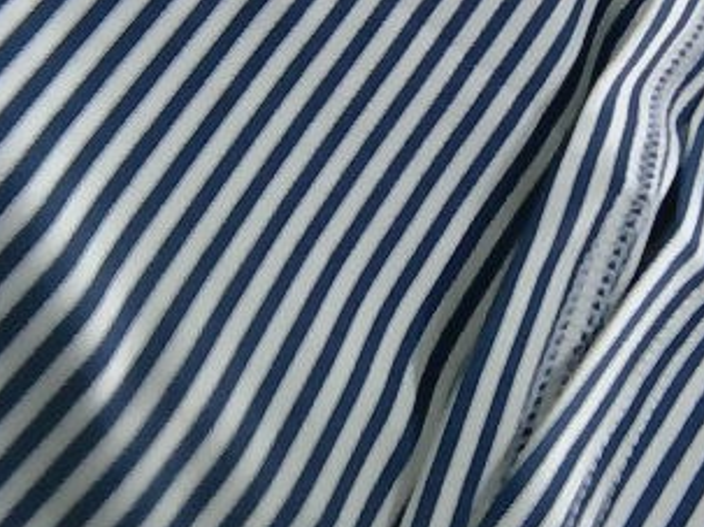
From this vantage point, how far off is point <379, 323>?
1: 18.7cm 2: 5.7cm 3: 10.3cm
1
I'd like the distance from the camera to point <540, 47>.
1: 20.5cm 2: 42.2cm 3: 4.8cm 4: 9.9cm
1
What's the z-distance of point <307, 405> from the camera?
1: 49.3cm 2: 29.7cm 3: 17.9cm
3
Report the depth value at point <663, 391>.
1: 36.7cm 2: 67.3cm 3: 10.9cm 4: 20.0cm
4
